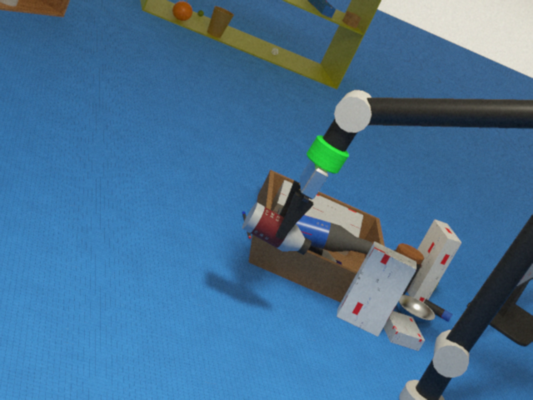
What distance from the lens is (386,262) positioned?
1.895m

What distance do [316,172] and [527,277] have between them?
2.705 feet

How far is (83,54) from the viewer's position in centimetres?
276.1

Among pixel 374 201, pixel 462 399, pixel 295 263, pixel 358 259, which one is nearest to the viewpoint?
pixel 462 399

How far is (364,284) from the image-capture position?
1.916 metres

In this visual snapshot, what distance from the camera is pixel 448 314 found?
85.54 inches

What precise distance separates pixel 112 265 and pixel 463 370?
65.3 centimetres

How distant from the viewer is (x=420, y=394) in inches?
67.93

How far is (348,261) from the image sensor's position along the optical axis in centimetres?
223.6

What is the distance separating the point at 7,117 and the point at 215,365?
85.4cm

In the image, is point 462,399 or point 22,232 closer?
point 22,232

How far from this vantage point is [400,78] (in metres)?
4.638

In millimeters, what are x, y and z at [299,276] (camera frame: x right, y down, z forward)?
(69, 160, 2000)

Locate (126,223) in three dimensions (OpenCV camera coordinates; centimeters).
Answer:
(-28.0, 4.7, 190.2)

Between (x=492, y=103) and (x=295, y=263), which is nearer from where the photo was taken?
(x=492, y=103)

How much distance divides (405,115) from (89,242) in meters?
0.625

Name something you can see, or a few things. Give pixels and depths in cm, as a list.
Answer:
- box (434, 259): 216.9 cm

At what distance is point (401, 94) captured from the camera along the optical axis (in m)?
4.307
